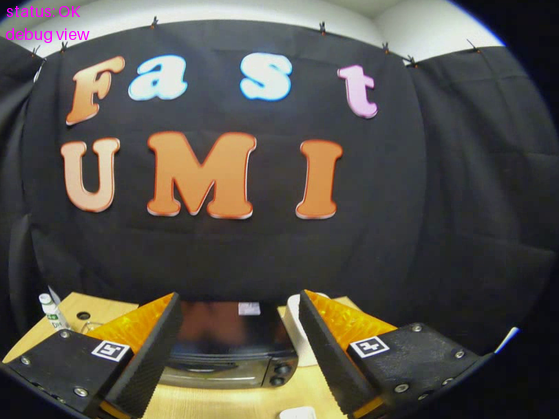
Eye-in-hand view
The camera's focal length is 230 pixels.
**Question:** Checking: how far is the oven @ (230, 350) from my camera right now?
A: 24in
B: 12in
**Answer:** B: 12in

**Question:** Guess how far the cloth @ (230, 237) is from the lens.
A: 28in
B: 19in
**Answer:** A: 28in

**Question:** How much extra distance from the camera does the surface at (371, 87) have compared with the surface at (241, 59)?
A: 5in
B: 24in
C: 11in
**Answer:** A: 5in

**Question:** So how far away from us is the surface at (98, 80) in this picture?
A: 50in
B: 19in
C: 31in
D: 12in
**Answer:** B: 19in

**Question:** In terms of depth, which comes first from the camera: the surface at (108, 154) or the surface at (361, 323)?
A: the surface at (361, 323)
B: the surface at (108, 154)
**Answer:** A: the surface at (361, 323)

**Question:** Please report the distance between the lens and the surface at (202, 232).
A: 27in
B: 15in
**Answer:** A: 27in

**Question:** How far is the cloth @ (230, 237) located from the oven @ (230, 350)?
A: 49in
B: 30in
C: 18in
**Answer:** C: 18in

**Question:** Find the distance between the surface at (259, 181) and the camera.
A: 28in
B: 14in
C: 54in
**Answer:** A: 28in

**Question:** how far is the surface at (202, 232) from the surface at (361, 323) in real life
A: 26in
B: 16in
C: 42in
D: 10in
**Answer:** A: 26in

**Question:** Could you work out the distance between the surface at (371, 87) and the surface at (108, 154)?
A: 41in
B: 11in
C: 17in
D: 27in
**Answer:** A: 41in

